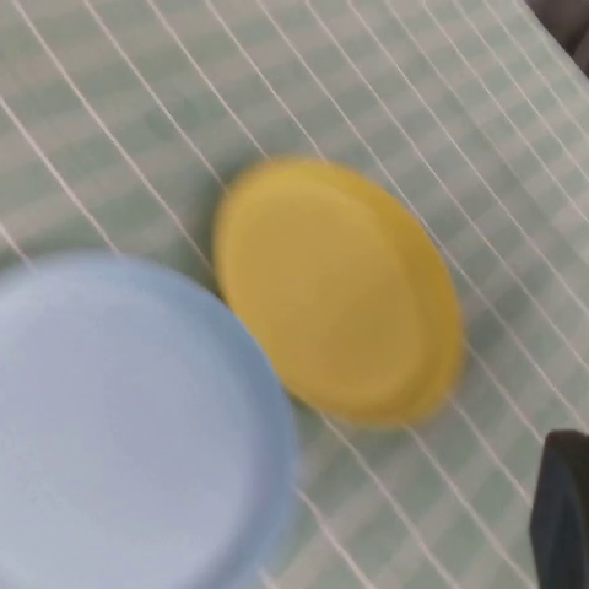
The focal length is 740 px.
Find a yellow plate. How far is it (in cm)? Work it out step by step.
Position in the image: (339, 290)
Edge pixels: (255, 165), (429, 415)
Apparent size = sqrt((429 - 255)^2 + (415 - 165)^2) = 305 px
True size: about 19.9 cm
Depth = focal length * true size / apparent size = 740 * 19.9 / 305 = 48.3 cm
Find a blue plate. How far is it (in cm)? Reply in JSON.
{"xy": [98, 419], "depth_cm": 37.8}
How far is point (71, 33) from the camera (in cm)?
48.6
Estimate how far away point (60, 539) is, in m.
0.345
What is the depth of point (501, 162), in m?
0.626
